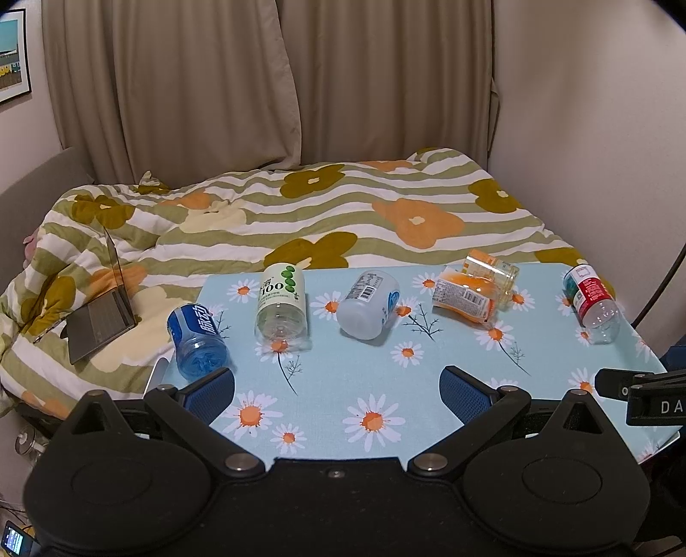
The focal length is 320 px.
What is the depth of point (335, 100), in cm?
127.5
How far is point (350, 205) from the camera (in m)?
0.952
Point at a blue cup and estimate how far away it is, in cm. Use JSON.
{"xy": [195, 336], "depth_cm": 32.7}
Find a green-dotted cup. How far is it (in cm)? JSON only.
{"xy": [281, 306], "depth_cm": 36.3}
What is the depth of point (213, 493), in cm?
5.1
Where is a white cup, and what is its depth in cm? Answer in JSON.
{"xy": [369, 303], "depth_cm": 35.9}
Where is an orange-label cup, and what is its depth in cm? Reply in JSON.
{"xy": [465, 297], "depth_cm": 37.7}
